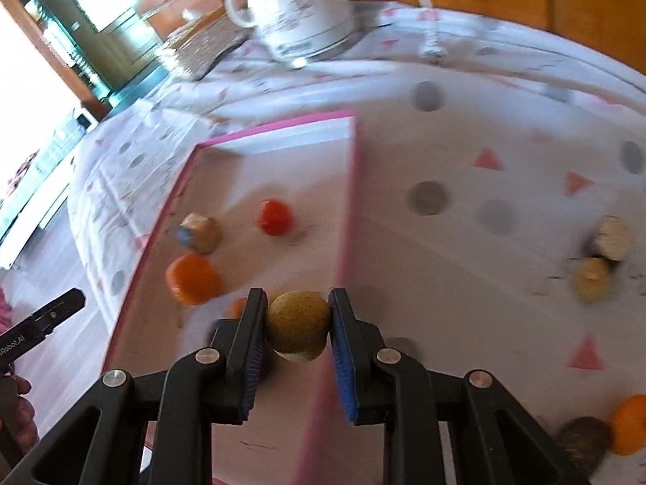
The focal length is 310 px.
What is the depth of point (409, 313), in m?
0.180
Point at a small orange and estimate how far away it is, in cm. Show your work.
Position in the image: (193, 280)
Edges: (180, 256), (205, 302)
Apparent size = sqrt((205 - 180)^2 + (302 - 256)^2) = 52 px
True size: about 4.0 cm
Distance from the camera = focal length * true size / apparent size = 310 * 4.0 / 52 = 23.8 cm
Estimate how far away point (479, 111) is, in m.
0.240
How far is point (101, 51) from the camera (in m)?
3.124
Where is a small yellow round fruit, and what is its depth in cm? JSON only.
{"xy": [299, 316], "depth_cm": 10.2}
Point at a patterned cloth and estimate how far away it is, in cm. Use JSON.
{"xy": [494, 160], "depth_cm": 21.5}
